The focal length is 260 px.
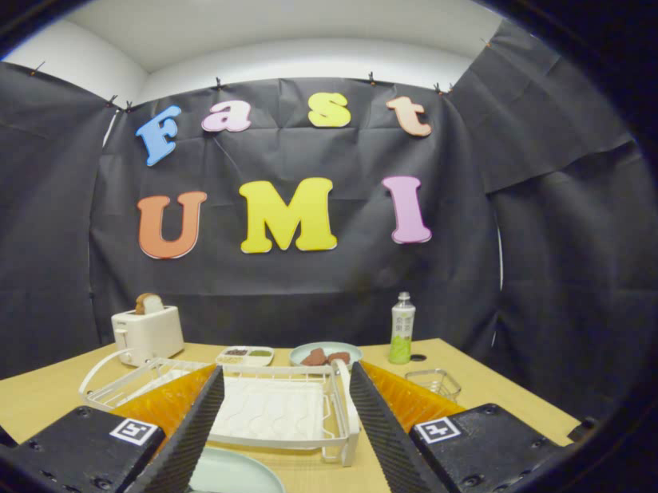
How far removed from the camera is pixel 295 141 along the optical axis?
971 millimetres

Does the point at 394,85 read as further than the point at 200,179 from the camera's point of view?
Yes

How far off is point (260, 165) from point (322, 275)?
541 millimetres

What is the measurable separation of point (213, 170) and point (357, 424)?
102.8 cm

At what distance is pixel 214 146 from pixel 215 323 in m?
0.82

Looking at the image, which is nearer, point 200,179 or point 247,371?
point 247,371

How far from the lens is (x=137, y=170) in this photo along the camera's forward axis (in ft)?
2.81

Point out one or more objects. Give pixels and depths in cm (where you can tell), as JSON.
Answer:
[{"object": "small divided tray", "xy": [245, 356], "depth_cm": 62.5}, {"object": "bottle", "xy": [401, 329], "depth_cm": 59.4}, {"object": "bench", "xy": [33, 400]}, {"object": "white dish rack", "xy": [270, 408], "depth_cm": 36.7}, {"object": "wire basket", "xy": [435, 384]}]

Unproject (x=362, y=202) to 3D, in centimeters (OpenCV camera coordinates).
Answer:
(12.9, -19.3, 96.2)

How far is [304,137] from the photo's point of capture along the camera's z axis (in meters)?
0.98

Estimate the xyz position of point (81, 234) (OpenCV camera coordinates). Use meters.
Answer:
(-1.028, -0.095, 0.706)

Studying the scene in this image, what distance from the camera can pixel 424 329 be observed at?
90.7 cm

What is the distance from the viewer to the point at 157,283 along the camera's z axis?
32.36 inches

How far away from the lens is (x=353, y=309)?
89.8cm

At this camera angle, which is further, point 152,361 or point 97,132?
point 97,132

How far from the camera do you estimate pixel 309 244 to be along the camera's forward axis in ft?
3.03

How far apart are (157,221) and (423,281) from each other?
1070 millimetres

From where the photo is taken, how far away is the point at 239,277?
87.5 cm
